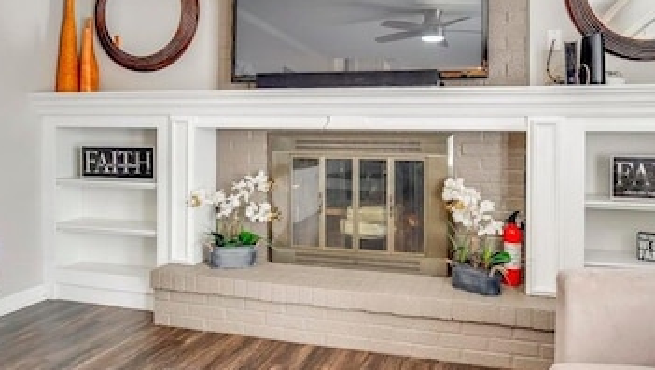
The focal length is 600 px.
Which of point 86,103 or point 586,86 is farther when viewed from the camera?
point 86,103

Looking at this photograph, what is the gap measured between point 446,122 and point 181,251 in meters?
1.60

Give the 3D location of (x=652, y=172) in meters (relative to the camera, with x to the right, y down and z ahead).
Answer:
(1.53, -0.06, 2.92)

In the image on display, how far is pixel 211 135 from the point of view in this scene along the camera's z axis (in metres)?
3.49

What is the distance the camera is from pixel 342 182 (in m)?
3.40

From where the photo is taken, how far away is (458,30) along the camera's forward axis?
10.2 ft

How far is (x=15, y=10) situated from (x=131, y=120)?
3.03 feet

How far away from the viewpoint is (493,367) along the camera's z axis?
2.79m

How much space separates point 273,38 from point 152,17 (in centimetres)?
86

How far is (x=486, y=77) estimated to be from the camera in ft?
10.2

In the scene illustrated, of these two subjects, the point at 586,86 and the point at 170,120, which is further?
the point at 170,120

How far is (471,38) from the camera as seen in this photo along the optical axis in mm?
3086

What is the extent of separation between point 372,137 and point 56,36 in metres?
2.09

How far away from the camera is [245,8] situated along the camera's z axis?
342 cm

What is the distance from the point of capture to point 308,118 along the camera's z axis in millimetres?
3100

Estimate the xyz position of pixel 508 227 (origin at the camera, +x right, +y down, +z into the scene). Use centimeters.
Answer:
(89, 20, 303)

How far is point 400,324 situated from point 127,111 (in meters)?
1.88

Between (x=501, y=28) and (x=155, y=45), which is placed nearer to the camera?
(x=501, y=28)

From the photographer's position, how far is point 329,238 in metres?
3.46

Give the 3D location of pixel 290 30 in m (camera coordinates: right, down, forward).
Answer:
(-0.21, -0.87, 3.33)

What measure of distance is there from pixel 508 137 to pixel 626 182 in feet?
1.89
